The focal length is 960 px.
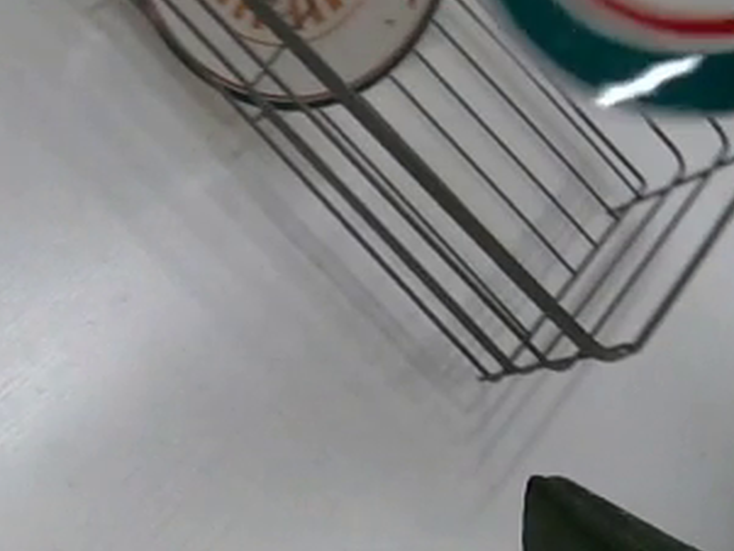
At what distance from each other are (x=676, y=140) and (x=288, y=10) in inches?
13.32

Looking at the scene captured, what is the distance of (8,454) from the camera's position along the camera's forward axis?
40.4 centimetres

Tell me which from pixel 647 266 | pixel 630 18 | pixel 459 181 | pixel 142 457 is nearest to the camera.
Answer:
pixel 630 18

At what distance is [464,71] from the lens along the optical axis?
0.640 metres

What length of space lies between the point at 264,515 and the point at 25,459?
11.5 centimetres

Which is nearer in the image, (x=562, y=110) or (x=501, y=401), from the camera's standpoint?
(x=501, y=401)

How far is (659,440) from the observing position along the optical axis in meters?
0.599

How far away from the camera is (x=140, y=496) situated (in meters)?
0.423

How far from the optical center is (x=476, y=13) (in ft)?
2.183

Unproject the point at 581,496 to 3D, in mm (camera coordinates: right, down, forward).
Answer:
(29, 30, 129)

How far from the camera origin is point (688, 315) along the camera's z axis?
65.6cm

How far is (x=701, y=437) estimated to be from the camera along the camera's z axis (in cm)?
61.8

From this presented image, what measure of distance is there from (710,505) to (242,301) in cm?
32.3

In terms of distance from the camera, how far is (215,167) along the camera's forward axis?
1.706ft

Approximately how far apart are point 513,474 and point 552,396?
0.061 meters

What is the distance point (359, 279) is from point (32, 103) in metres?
0.195

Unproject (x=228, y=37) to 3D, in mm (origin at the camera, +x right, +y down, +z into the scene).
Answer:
(-74, -124, 517)

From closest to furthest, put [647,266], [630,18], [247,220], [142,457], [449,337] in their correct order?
[630,18] < [142,457] < [247,220] < [449,337] < [647,266]

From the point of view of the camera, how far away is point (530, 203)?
622 millimetres

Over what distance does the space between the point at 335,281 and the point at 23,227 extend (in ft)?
0.552

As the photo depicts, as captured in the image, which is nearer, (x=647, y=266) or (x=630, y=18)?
(x=630, y=18)

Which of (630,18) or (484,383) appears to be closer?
(630,18)

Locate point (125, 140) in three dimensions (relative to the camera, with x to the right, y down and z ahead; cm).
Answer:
(-12.6, -7.0, 49.9)
